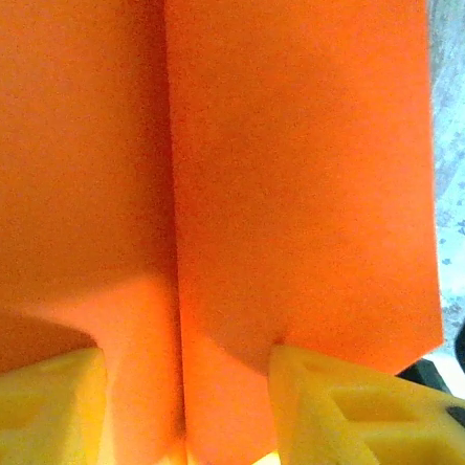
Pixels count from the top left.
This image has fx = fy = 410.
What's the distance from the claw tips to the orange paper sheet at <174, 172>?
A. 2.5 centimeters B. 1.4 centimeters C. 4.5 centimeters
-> C
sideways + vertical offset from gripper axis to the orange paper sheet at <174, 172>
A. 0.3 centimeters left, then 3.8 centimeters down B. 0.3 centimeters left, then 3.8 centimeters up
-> B
